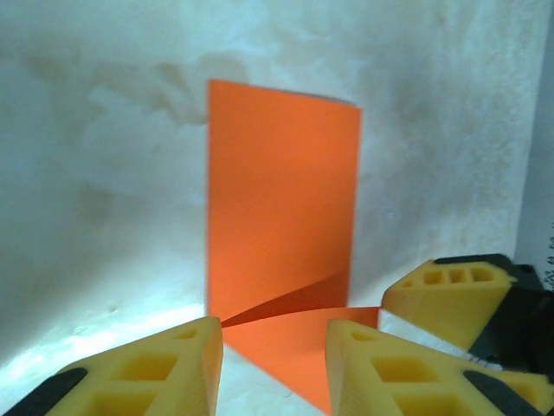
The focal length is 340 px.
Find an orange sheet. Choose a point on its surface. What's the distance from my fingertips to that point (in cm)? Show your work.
Where the fingertips would meet: at (274, 335), depth ~ 9.4 cm
Orange sheet: at (283, 147), depth ~ 15.4 cm
Ahead = object depth - fingertip depth = 15.4 - 9.4 = 6.0 cm
Right of the fingertips ~ 0.5 cm
Down from the fingertips ~ -6.3 cm
Total distance = sqrt(ahead**2 + right**2 + down**2) = sqrt(6.0**2 + 0.5**2 + (-6.3)**2) = 8.7 cm
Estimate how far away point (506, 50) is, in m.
0.38
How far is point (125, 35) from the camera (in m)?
0.10
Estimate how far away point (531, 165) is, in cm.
57.3
